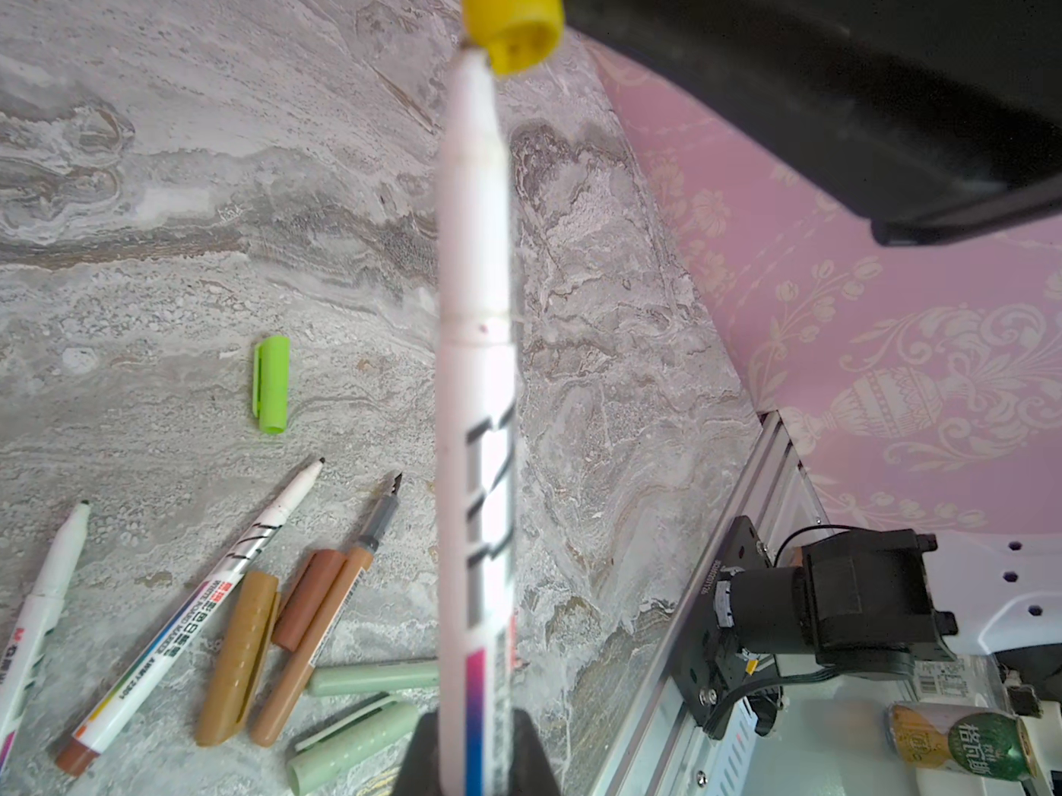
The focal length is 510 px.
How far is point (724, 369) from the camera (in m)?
0.580
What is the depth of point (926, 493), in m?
0.599
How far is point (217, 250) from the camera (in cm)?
23.7
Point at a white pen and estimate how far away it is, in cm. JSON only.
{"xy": [474, 407], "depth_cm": 6.1}
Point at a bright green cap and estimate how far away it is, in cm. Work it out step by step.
Pixel: (271, 385)
Opposite edges: (268, 433), (272, 335)
Apparent size = sqrt((272 - 268)**2 + (433 - 335)**2) = 98 px
Real size ~ 4.2 cm
Distance from the camera = focal length * real size / apparent size = 510 * 4.2 / 98 = 21.9 cm
